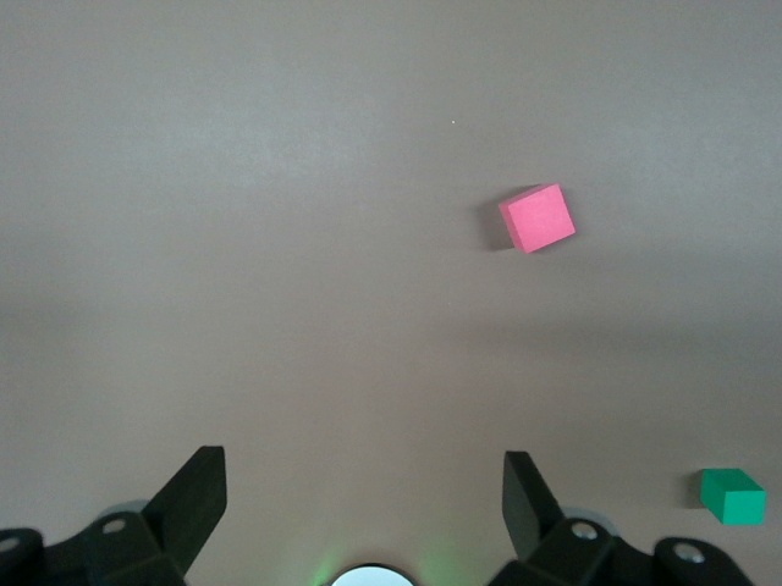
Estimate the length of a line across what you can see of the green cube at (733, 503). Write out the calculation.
Physical span ≈ 6.9 cm
Edges: (733, 469), (733, 524)
Span in the image = 524 - 469 = 55 px
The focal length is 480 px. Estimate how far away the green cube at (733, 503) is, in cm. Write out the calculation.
Depth = focal length × physical span / span in the image = 480 × 6.9 / 55 = 60.2 cm
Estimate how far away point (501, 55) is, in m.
0.54
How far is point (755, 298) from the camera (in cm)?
59.1
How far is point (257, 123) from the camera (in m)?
0.57
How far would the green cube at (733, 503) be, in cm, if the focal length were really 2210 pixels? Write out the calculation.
Depth = focal length × physical span / span in the image = 2210 × 6.9 / 55 = 277.3 cm
